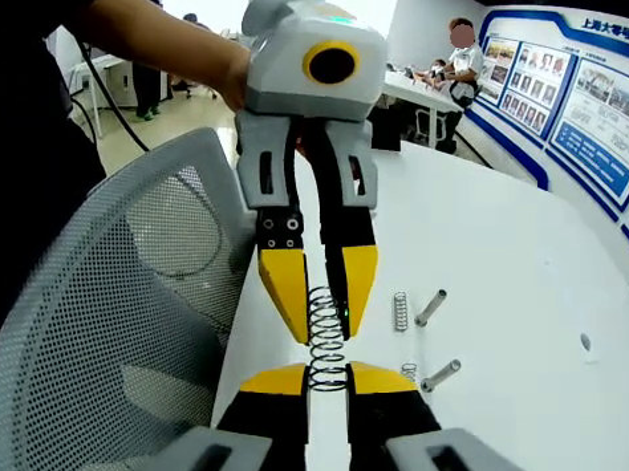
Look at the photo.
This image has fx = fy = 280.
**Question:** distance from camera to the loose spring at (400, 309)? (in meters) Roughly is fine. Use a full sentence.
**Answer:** The estimated depth of the loose spring at (400, 309) from the camera is 0.32 m.

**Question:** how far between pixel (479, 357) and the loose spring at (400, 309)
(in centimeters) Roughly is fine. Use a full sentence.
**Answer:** Taking depth into account, pixel (479, 357) and the loose spring at (400, 309) are 13 cm apart.

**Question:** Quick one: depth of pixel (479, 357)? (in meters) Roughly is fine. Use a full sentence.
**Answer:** The estimated depth of pixel (479, 357) from the camera is 0.28 m.

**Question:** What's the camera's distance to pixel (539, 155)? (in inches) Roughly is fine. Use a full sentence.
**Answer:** From where the picture was taken, pixel (539, 155) is about 85 in away.

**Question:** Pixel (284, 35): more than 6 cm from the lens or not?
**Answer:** yes

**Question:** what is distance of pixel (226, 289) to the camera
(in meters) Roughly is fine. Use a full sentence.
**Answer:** The depth of pixel (226, 289) is 0.34 m.

